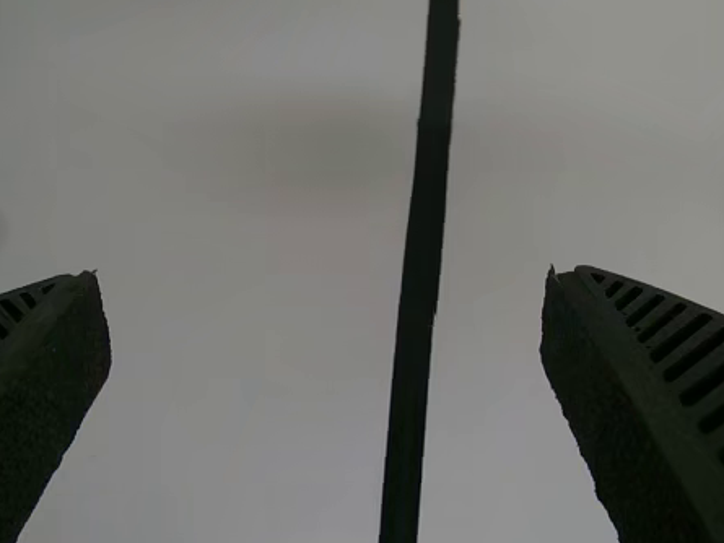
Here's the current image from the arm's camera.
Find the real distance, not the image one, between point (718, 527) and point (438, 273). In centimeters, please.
27.7 cm.

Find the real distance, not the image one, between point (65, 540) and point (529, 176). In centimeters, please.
30.1 cm.

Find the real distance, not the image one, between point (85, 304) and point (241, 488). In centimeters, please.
23.1 cm.

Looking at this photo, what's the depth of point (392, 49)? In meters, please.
0.372 m.

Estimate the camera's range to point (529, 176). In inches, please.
13.7 in.

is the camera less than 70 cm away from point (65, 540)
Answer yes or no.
Yes.

